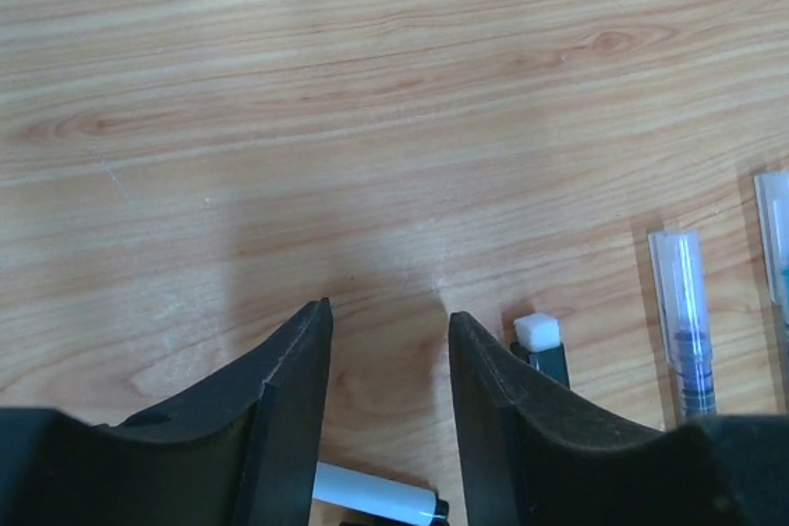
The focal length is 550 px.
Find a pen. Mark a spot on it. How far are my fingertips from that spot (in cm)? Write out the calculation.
Where the fingertips would meet: at (386, 320), depth: about 14.9 cm
Pen: at (676, 254), depth: about 16.0 cm
Ahead = object depth - fingertip depth = 16.0 - 14.9 = 1.1 cm
Right of the fingertips: about 8.6 cm
Down from the fingertips: about -1.8 cm
Total distance = sqrt(ahead^2 + right^2 + down^2) = sqrt(1.1^2 + 8.6^2 + (-1.8)^2) = 8.9 cm
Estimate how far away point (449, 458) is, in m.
0.162
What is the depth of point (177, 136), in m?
0.143
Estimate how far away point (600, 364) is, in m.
0.169
